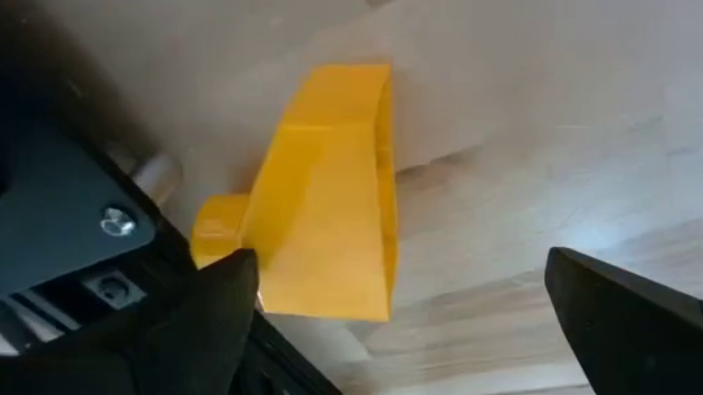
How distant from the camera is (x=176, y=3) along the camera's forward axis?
101mm

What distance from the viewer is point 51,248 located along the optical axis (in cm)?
12.0

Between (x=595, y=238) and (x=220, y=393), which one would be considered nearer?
(x=220, y=393)

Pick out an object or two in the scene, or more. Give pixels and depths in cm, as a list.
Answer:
- smooth yellow wedge-shaped block (332, 218): 9.4 cm

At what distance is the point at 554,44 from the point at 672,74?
2.9 cm

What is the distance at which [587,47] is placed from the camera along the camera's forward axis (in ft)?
0.301

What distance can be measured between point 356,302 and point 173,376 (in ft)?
0.160

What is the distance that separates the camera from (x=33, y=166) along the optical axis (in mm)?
106

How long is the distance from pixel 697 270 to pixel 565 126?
0.073 meters

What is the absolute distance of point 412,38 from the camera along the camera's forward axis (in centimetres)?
9.7

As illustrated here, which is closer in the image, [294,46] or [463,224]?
[294,46]

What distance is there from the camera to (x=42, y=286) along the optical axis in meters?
0.148

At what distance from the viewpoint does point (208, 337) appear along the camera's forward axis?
81mm

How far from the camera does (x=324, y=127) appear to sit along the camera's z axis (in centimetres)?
8.2

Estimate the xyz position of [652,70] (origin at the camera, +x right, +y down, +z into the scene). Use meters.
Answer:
(0.069, -0.029, 0.092)

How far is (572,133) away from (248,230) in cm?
8.5

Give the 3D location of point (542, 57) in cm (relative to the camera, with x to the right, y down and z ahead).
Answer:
(4.4, -3.2, 9.5)

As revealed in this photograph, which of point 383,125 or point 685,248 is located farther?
point 685,248
